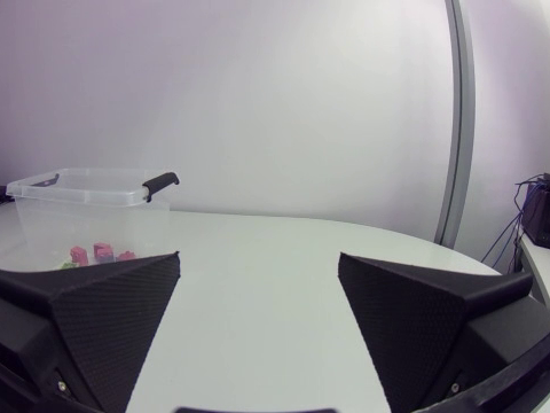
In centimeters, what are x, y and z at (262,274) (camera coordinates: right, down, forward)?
(-2.1, 12.6, 46.9)

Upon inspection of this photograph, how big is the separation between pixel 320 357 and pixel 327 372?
1.02 inches

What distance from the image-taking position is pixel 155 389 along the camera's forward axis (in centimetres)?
20.2

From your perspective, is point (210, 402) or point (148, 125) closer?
point (210, 402)

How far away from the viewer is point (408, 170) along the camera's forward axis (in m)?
0.810

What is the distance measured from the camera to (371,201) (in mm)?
832

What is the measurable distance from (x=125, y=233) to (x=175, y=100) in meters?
0.555

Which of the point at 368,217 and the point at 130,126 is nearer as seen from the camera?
the point at 130,126

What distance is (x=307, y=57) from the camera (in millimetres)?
688

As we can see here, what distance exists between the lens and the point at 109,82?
2.153ft

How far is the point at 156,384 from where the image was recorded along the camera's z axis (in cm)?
20.8

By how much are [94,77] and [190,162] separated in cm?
47.3

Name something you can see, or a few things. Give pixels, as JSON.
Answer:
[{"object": "container", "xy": [89, 189]}]

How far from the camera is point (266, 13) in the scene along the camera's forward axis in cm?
63.5

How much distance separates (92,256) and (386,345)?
1.219 ft

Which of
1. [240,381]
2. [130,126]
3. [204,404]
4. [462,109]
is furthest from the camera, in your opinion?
[130,126]

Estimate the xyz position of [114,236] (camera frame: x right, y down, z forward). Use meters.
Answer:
(-0.204, 0.041, 0.285)

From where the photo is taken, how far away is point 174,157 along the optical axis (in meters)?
0.750
